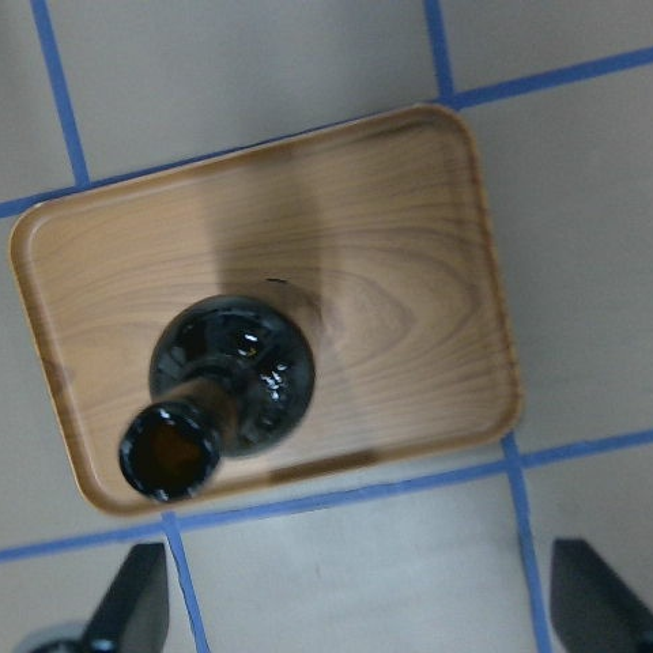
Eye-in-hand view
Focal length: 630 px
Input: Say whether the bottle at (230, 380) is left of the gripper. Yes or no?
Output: Yes.
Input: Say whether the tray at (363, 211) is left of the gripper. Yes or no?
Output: No.
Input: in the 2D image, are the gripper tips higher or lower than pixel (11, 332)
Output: Lower.
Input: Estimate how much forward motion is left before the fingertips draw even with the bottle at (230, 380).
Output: ~70 millimeters.
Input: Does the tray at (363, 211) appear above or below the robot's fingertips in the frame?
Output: Above.
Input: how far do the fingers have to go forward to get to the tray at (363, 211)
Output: ~257 millimeters.
